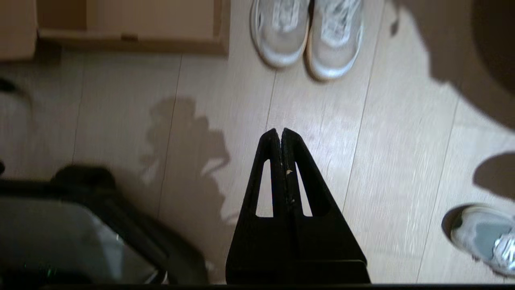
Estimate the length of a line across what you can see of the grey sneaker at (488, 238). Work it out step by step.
Real span ≈ 11.2 cm
Edge pixels: (480, 260), (499, 211)
Span in the image = √((499 − 480)² + (260 − 211)²) = 53 px
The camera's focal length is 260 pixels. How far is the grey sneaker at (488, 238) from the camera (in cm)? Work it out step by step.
Depth = focal length × real span / span in the image = 260 × 11.2 / 53 = 54.9 cm
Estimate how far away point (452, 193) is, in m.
0.59
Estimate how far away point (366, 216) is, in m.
0.59
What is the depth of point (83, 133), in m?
0.57
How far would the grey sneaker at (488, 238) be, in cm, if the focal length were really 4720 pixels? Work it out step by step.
Depth = focal length × real span / span in the image = 4720 × 11.2 / 53 = 997.4 cm
